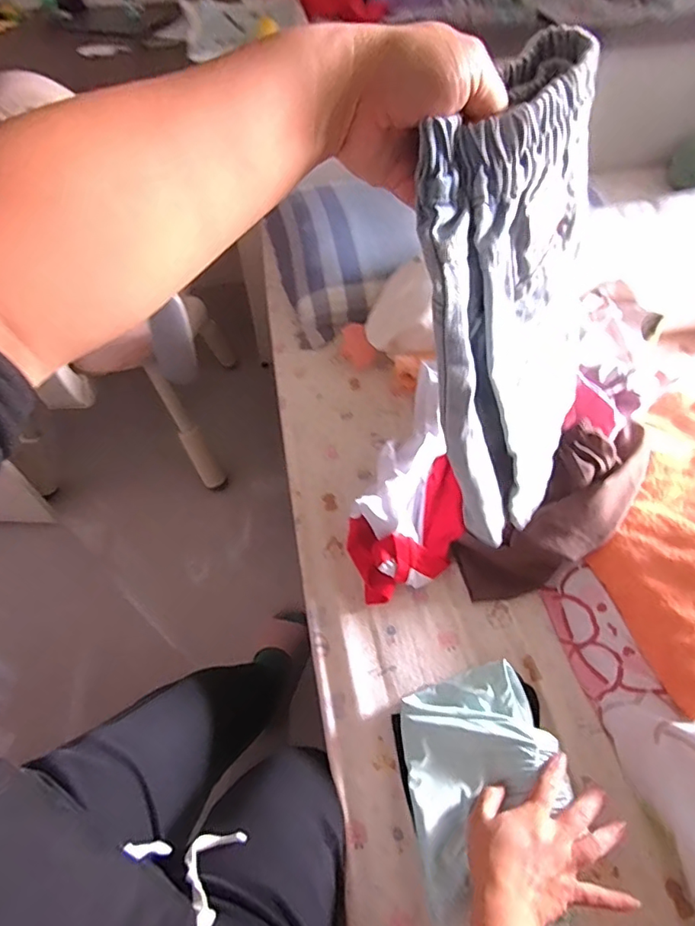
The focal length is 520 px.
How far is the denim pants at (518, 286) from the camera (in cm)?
37.7
